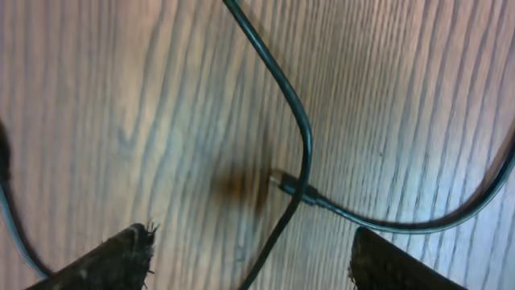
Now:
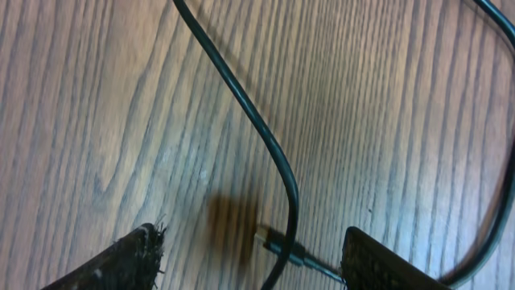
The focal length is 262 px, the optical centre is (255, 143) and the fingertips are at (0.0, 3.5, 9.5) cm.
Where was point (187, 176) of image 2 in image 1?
[204, 125]
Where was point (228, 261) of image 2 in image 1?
[246, 200]
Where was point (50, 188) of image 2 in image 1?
[78, 140]
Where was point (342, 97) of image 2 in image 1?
[356, 41]
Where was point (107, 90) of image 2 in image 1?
[122, 44]
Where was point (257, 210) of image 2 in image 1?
[271, 156]
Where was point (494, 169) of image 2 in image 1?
[509, 112]
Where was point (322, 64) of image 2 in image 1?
[336, 8]
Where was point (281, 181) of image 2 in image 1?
[295, 125]
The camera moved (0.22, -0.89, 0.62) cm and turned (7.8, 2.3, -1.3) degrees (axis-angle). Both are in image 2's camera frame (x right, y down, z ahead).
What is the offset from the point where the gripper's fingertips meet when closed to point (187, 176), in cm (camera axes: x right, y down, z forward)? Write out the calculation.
In image 1: (204, 125)
Lens distortion: small
Without the rotation = (204, 125) rotated by (-7.8, -2.3, 1.3) degrees = (193, 159)
Parallax in y = 159 - 176 = -17 px
Pixels from centre = 159 - 143 = 16 px
Depth = (focal length * move down - pixels from centre * move ahead) / parallax = (262 * (-0.89) - 16 * 0.62) / (-17) = (-233.18 - 9.92) / (-17) = -243.1 / (-17) = 14.3 cm
Right of the camera = (x - centre x) * depth / focal length = (187 - 255) * 14.3 / 262 = -3.7 cm
Down from the camera = (y - centre y) * depth / focal length = (176 - 143) * 14.3 / 262 = 1.8 cm
From the fingertips = (right, down, depth) - fingertips = (-3.7, 1.8, 14.3) - (0.0, 3.5, 9.5) = (-3.7, -1.7, 4.8) cm
Would closing now pinch that exact spot? no
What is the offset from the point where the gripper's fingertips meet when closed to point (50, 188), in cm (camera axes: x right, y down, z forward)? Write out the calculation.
In image 1: (78, 140)
Lens distortion: small
Without the rotation = (78, 140) rotated by (-7.8, -2.3, 1.3) degrees = (61, 172)
Parallax in y = 172 - 188 = -16 px
Pixels from centre = 172 - 143 = 29 px
Depth = (focal length * move down - pixels from centre * move ahead) / parallax = (262 * (-0.89) - 29 * 0.62) / (-16) = (-233.18 - 17.98) / (-16) = -251.16 / (-16) = 15.7 cm
Right of the camera: about -12.5 cm
Down from the camera: about 2.7 cm
From the fingertips = (right, down, depth) - fingertips = (-12.5, 2.7, 15.7) - (0.0, 3.5, 9.5) = (-12.5, -0.8, 6.2) cm
Would closing now pinch that exact spot? no
